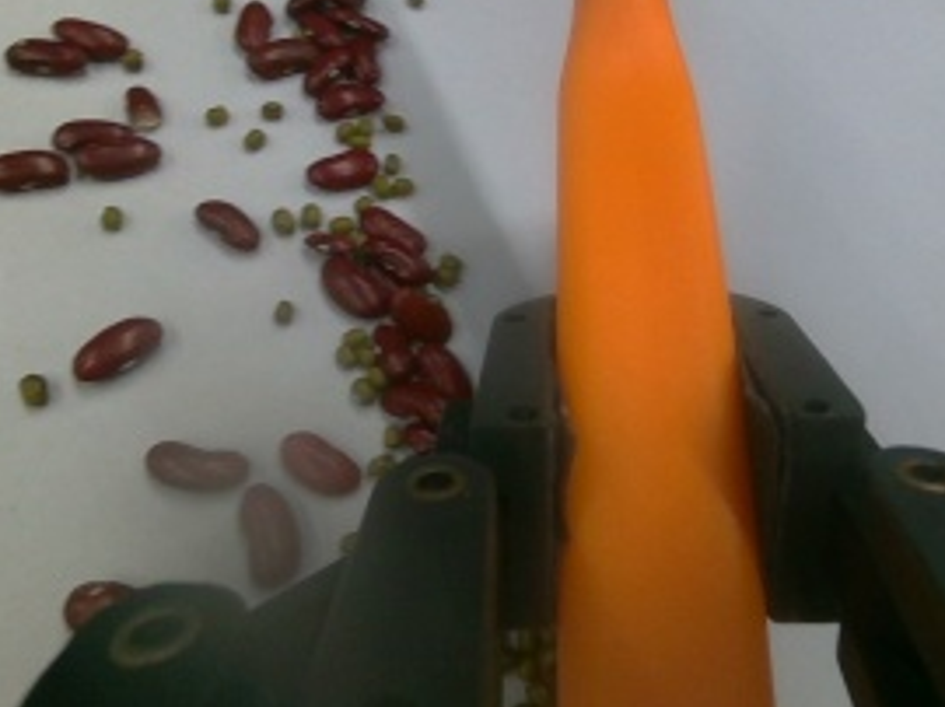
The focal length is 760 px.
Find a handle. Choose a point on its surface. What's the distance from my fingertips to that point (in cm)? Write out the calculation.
Where the fingertips would meet: at (625, 357), depth ≈ 11.2 cm
Handle: at (638, 211), depth ≈ 8.9 cm
Forward = object depth − fingertip depth = 8.9 − 11.2 = -2.3 cm
Right of the fingertips ≈ 0.0 cm
Down from the fingertips ≈ -1.8 cm
Straight-line distance = √(forward² + right² + down²) = √((-2.3)² + 0.0² + (-1.8)²) = 2.9 cm
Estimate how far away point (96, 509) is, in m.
0.128
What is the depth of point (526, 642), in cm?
12.0
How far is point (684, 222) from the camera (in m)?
0.089
